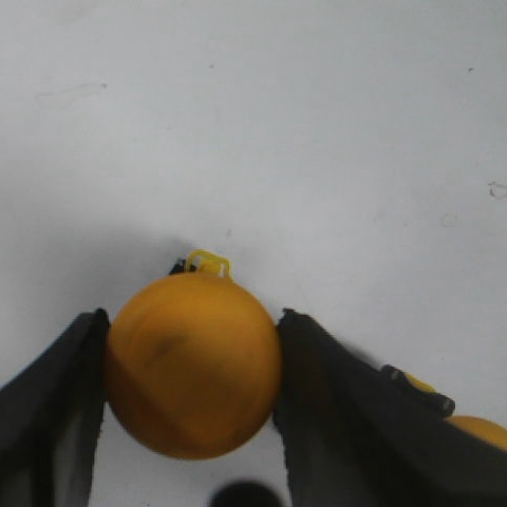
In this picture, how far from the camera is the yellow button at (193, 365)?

about 11.0 centimeters

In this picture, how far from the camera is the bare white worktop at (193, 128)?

about 18.8 centimeters

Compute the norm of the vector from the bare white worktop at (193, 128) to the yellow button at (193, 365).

about 10.2 centimeters

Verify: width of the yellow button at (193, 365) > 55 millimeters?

no

